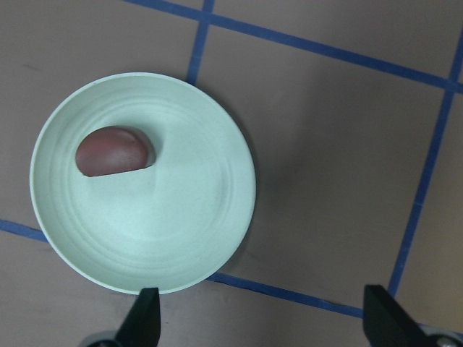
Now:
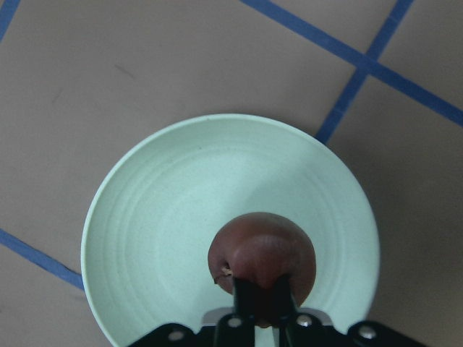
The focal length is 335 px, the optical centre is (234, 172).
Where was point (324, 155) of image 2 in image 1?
[186, 88]
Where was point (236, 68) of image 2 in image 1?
[112, 45]
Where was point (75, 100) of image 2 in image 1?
[1, 100]
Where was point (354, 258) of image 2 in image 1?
[234, 158]
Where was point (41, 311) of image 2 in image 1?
[22, 267]
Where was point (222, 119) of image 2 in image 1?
[106, 82]
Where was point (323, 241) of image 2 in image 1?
[211, 154]
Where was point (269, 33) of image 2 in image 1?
[129, 13]
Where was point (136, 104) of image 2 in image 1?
[47, 91]
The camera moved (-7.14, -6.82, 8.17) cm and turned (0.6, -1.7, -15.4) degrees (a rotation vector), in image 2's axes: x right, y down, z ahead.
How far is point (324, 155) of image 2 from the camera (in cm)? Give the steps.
Match in image 1: (186, 88)
Lens distortion: small
With the camera's turn undone = (186, 88) rotated by (-0.6, 1.7, 15.4) degrees = (219, 84)
Parallax in x = 219 - 324 = -105 px
Pixels from centre = 219 - 234 = -15 px
Depth = (focal length * move right - pixels from centre * move ahead) / parallax = (335 * (-7.14) - (-15) * 8.17) / (-105) = (-2391.9 - (-122.55)) / (-105) = -2269.35 / (-105) = 21.6 cm
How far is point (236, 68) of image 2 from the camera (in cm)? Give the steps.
Match in image 1: (112, 45)
Lens distortion: small
With the camera's turn undone = (112, 45) rotated by (-0.6, 1.7, 15.4) degrees = (160, 24)
Parallax in x = 160 - 236 = -76 px
Pixels from centre = 160 - 234 = -74 px
Depth = (focal length * move right - pixels from centre * move ahead) / parallax = (335 * (-7.14) - (-74) * 8.17) / (-76) = (-2391.9 - (-604.58)) / (-76) = -1787.32 / (-76) = 23.5 cm
